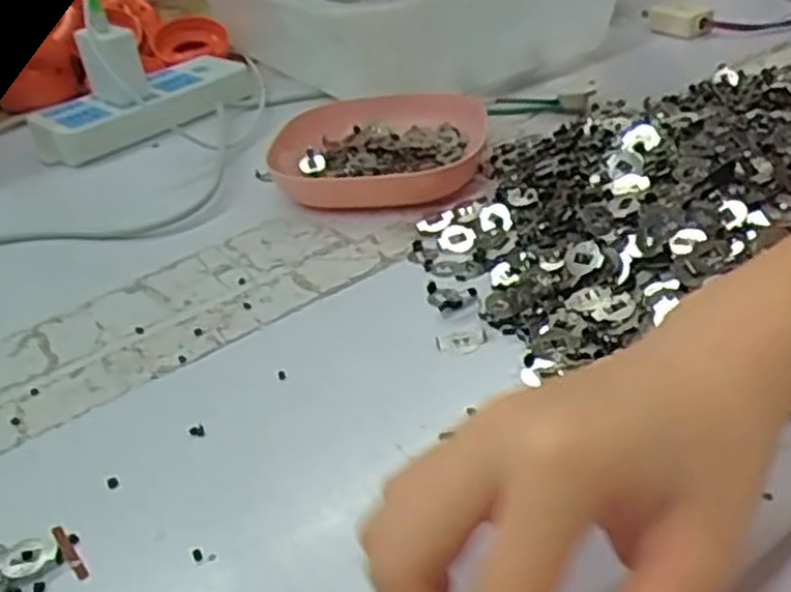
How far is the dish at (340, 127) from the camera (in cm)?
52.1
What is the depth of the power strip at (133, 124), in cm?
63.9
